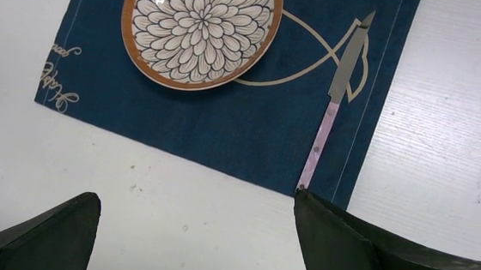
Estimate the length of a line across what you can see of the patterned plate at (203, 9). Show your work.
Actual size ≈ 20.3 cm
Edges: (122, 18), (280, 18)
Apparent size = 280 - 122 = 158 px
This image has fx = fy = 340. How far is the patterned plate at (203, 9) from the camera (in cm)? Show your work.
Depth = focal length · actual size / apparent size = 340 · 20.3 / 158 = 43.7 cm
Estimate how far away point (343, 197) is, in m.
0.38
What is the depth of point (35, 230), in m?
0.10
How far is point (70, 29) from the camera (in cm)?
50.2
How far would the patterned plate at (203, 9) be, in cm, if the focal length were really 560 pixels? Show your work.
Depth = focal length · actual size / apparent size = 560 · 20.3 / 158 = 71.9 cm
